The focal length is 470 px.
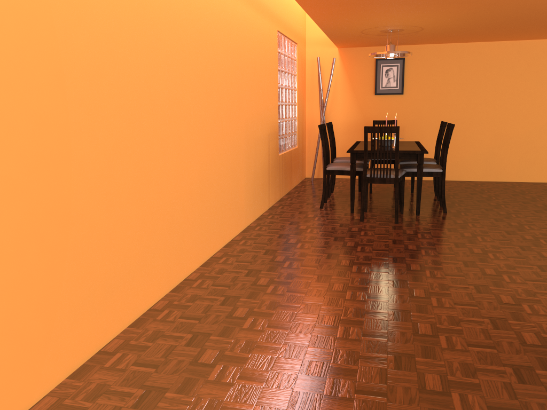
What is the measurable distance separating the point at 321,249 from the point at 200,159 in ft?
3.42

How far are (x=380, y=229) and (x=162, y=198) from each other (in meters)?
1.95

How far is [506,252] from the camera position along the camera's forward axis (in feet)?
10.2

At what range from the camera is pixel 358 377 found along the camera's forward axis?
5.59 ft

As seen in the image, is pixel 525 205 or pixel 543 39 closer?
pixel 525 205

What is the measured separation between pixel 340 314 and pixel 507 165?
470 cm

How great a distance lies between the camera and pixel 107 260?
6.41ft

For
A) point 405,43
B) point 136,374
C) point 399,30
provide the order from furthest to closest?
point 405,43
point 399,30
point 136,374

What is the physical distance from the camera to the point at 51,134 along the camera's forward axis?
5.26ft

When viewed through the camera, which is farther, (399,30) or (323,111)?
(323,111)

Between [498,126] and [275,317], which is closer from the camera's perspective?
[275,317]

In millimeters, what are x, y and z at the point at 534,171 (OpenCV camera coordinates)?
(3271, -418, 5925)

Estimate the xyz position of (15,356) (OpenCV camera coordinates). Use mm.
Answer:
(-806, 474, 1482)

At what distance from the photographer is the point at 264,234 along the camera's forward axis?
12.0ft

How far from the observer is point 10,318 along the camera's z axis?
1458mm

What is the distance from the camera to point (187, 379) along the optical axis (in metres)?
1.71

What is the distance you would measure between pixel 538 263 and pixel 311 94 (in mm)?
4104

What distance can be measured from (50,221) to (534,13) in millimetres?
4188

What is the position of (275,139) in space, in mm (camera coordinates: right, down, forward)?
(19, -658, 4764)

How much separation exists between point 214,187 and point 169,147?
703 millimetres

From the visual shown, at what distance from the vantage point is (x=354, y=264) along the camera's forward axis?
9.60ft

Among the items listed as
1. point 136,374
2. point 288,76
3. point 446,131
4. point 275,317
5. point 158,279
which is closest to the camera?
point 136,374

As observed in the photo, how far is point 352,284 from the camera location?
2601 millimetres
